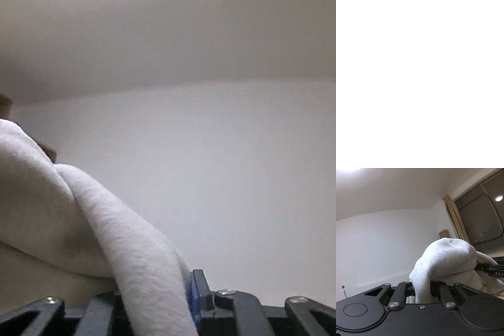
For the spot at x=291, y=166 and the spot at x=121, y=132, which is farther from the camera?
The spot at x=121, y=132.
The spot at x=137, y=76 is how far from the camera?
2.48 m.
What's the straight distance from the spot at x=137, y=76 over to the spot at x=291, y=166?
1.33 m.
